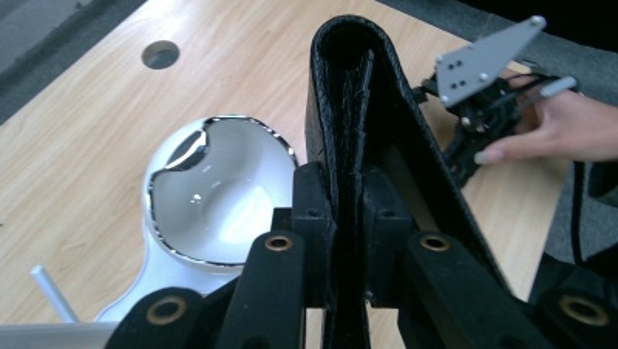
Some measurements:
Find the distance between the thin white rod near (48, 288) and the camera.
About 8.8 inches.
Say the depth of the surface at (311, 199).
About 3.4 inches.
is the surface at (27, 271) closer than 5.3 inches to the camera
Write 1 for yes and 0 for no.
0
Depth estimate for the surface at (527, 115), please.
About 13.0 inches.
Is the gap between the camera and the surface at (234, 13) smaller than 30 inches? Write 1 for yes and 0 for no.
1
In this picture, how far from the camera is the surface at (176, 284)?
About 12.3 inches.
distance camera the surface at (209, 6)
About 18.8 inches.
